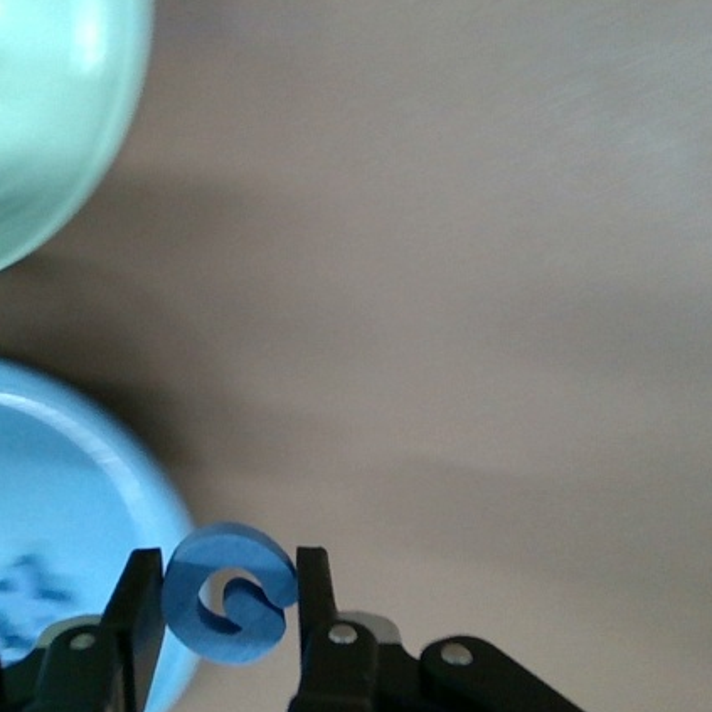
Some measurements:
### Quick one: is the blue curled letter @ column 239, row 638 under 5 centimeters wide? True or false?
True

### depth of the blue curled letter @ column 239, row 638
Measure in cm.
About 14.9 centimeters

